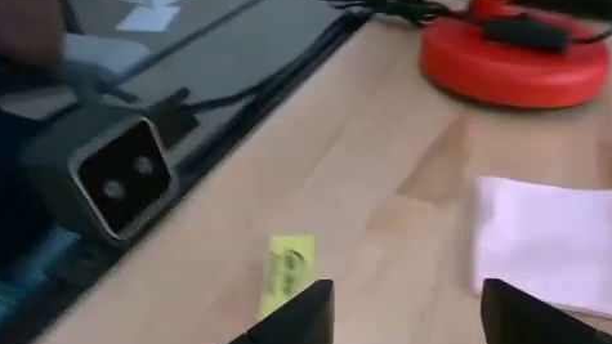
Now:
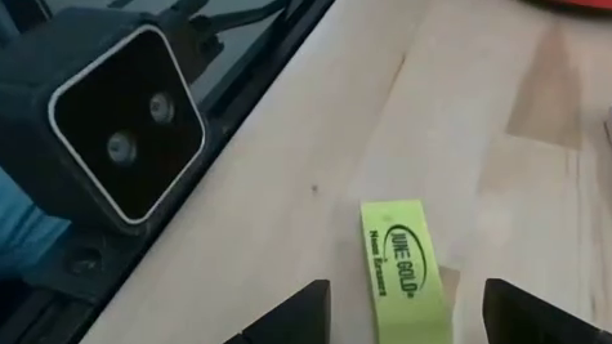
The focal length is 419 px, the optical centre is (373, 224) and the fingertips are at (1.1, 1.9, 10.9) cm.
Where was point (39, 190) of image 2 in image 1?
[62, 214]
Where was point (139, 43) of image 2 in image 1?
[134, 127]
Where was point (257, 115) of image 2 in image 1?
[218, 171]
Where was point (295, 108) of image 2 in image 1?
[247, 168]
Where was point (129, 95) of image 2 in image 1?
[123, 157]
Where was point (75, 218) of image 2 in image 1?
[83, 233]
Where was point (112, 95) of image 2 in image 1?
[112, 158]
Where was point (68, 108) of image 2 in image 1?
[84, 165]
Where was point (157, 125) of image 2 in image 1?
[140, 175]
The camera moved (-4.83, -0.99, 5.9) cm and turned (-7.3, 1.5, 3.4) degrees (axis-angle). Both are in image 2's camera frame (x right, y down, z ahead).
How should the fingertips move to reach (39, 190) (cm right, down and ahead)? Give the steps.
Match in image 1: (62, 214)
Lens distortion: small, but the shift is too small to rely on once the turn is undone
Estimated depth ≈ 10.5 cm
Right of the camera = (x − centre x) × depth / focal length = (39 − 373) × 10.5 / 419 = -8.4 cm
Down from the camera = (y − centre y) × depth / focal length = (190 − 224) × 10.5 / 419 = -0.9 cm
From the fingertips = (right, down, depth) − fingertips = (-8.4, -0.9, 10.5) − (1.1, 1.9, 10.9) = (-9.5, -2.8, -0.4) cm
If I closed now, would that point be between the fingertips? no
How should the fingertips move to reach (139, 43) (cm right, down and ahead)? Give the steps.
Match in image 1: (134, 127)
Lens distortion: small
Corrected for the turn = (134, 127) rotated by (7.3, -1.5, -3.4) degrees = (103, 82)
Parallax in y = 82 − 43 = 39 px
Pixels from centre = 82 − 224 = -142 px
Depth = (focal length × move down − pixels from centre × move ahead) / parallax = (419 × (-0.99) − (-142) × 5.9) / 39 = (-414.81 − (-837.8)) / 39 = 422.99 / 39 = 10.8 cm
Right of the camera = (x − centre x) × depth / focal length = (139 − 373) × 10.8 / 419 = -6.0 cm
Down from the camera = (y − centre y) × depth / focal length = (43 − 224) × 10.8 / 419 = -4.7 cm
From the fingertips = (right, down, depth) − fingertips = (-6.0, -4.7, 10.8) − (1.1, 1.9, 10.9) = (-7.1, -6.6, -0.1) cm
If I closed now, would that point be between the fingertips? no
